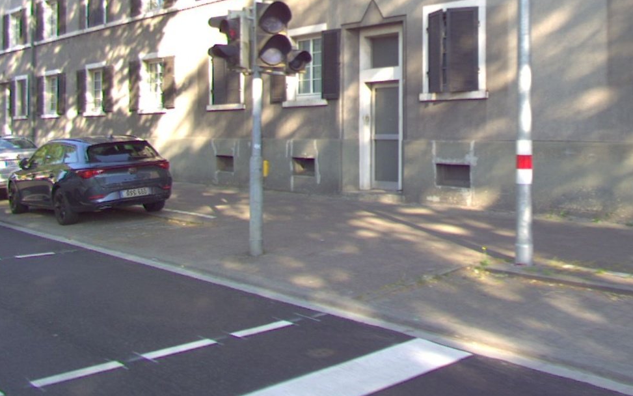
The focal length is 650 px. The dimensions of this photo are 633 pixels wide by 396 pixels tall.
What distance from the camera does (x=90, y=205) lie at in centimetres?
1130

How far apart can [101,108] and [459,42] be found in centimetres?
1552

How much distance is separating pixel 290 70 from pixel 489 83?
4070mm

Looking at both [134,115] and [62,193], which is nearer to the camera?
[62,193]

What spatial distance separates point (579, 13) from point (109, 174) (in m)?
8.04

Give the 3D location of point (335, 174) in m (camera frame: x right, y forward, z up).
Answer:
(0.43, 13.79, 0.48)

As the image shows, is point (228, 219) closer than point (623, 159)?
No

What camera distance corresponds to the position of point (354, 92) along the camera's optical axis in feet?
44.4

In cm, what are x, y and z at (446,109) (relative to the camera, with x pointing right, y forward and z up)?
(235, 1146, 155)

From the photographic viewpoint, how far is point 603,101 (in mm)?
9160

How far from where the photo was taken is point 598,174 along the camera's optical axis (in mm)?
9218

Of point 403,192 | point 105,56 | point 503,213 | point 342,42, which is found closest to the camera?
point 503,213

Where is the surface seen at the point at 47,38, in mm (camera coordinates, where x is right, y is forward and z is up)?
(-10175, 26205, 6024)

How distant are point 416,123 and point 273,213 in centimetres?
307

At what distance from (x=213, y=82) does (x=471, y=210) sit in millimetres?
8686

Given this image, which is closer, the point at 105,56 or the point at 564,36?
the point at 564,36

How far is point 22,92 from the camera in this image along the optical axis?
2800 centimetres

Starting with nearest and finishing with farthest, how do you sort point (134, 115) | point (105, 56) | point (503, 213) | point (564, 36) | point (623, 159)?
point (623, 159) < point (564, 36) < point (503, 213) < point (134, 115) < point (105, 56)

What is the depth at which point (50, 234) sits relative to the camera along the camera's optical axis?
36.8ft

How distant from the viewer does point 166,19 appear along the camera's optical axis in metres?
19.0

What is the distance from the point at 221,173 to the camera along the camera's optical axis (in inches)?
681

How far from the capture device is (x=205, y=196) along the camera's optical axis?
15.8 meters

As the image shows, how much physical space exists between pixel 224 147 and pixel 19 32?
16.4 meters
